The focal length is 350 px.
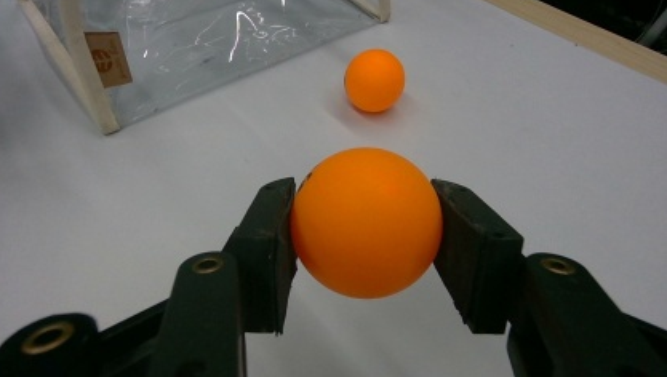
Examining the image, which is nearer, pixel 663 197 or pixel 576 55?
pixel 663 197

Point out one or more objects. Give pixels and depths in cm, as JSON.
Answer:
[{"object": "loose ball", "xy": [375, 80], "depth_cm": 21.4}]

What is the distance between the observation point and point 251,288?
0.222 ft

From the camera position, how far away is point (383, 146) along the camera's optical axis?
0.22m

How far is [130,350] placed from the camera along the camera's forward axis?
0.06m

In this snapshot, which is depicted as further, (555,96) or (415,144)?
(555,96)

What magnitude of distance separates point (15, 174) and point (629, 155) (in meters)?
0.38

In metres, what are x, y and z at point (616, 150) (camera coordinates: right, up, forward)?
(0.188, 0.025, 0.228)

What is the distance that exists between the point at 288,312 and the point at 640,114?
0.928 ft

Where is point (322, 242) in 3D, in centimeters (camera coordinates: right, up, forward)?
(-0.2, -1.1, 7.4)

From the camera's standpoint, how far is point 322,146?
22.1 cm

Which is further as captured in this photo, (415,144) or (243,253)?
(415,144)

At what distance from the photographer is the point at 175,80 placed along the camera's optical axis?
0.835 ft

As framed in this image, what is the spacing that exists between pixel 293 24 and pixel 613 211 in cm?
27.4

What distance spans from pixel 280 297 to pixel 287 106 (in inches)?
7.49

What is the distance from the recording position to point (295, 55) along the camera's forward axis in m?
0.28

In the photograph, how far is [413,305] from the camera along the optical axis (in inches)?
6.44

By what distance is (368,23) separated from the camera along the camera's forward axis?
0.31 meters
